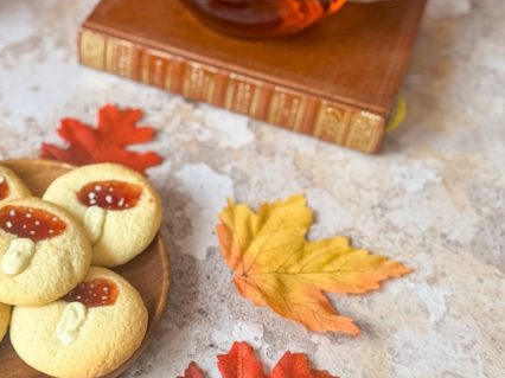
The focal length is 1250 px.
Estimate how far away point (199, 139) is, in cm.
76.8
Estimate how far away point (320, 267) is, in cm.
69.4
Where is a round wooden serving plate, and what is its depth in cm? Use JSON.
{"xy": [4, 359], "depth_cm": 63.5}
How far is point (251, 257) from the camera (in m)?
0.696
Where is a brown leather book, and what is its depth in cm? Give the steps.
Pixel: (257, 71)
Endpoints: (84, 21), (400, 85)
Apparent span = sqrt((400 - 84)**2 + (85 - 21)**2) = 322 px
Physical span ~ 19.8 cm
Distance = focal length * physical span / apparent span = 1250 * 19.8 / 322 = 76.9 cm
